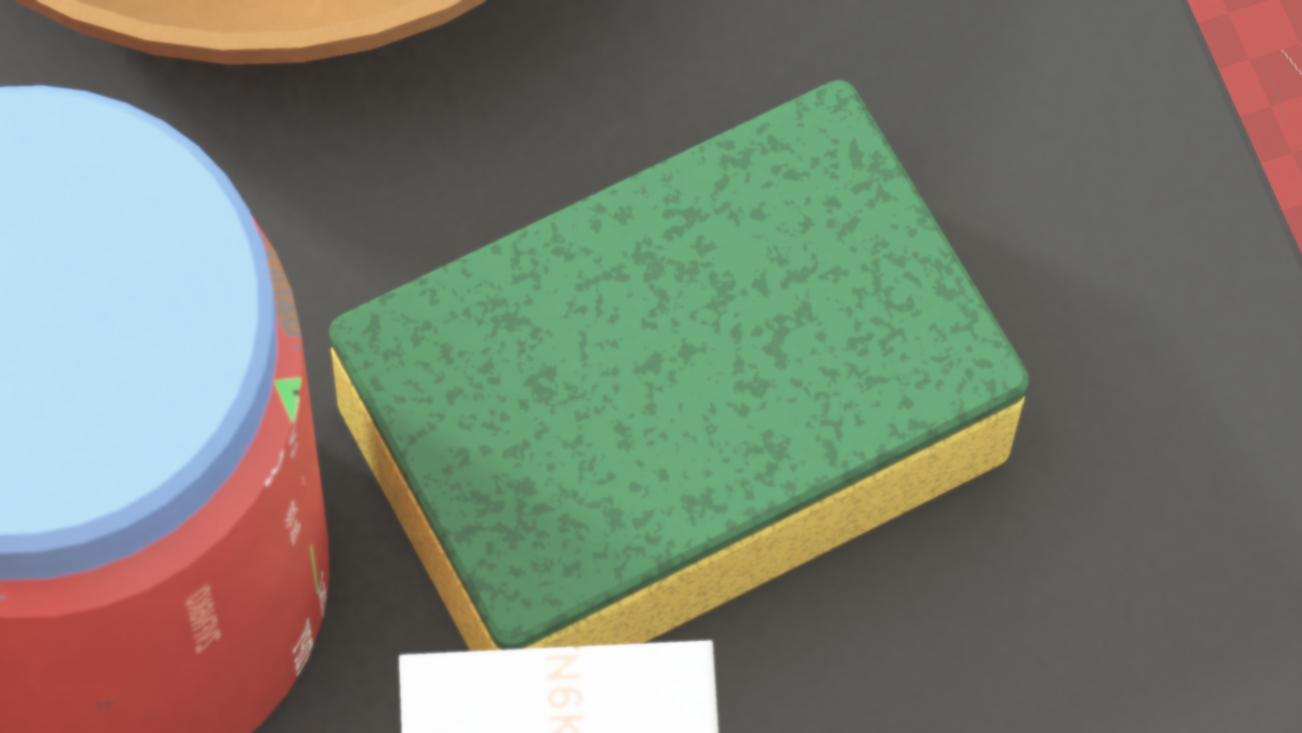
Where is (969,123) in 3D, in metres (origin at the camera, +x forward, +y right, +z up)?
(0.756, 0.054, 0.042)

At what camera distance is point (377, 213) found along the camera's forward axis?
2.451ft

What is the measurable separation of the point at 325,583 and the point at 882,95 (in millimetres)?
132

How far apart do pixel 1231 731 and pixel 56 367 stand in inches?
8.35

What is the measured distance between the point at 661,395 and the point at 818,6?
0.317 ft

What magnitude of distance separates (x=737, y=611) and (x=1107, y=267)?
0.088 metres

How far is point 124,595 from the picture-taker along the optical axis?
622 millimetres

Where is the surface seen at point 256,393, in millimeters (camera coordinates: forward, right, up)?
(615, -55, -4)

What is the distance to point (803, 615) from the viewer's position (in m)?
0.721

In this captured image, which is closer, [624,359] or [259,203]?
[624,359]

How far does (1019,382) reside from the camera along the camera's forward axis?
2.301ft

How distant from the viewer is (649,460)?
0.695m

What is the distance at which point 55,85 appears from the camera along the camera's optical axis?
2.477ft

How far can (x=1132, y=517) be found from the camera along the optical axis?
0.729 metres

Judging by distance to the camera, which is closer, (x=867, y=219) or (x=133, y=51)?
(x=867, y=219)

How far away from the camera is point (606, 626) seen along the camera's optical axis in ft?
2.295

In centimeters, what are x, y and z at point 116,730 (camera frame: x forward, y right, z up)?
(67.2, -8.1, -5.5)

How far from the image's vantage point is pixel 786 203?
71.2 centimetres

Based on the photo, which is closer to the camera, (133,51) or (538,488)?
(538,488)

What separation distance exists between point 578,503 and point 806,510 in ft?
0.121
